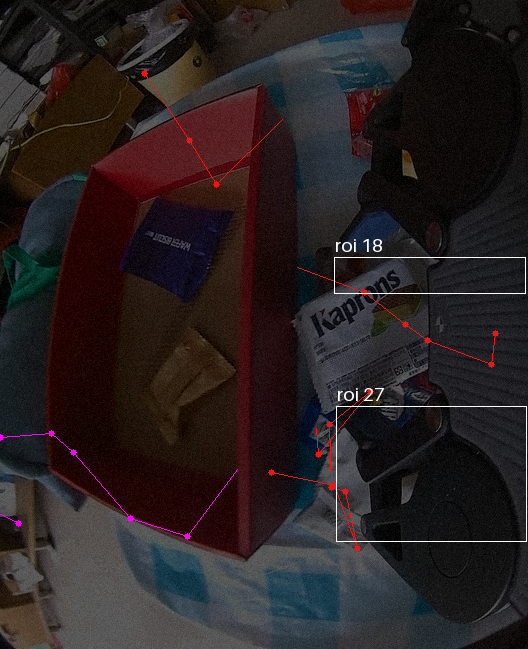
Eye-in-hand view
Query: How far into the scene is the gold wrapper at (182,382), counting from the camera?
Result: 200 mm
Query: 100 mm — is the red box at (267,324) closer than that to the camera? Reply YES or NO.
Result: NO
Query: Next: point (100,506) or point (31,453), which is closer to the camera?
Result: point (31,453)
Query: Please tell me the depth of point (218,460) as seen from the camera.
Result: 193 mm
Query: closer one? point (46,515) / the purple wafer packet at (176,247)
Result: the purple wafer packet at (176,247)
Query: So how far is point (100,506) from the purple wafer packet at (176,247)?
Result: 710 mm
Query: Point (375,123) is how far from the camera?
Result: 79 mm
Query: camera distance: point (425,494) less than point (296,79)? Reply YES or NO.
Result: YES
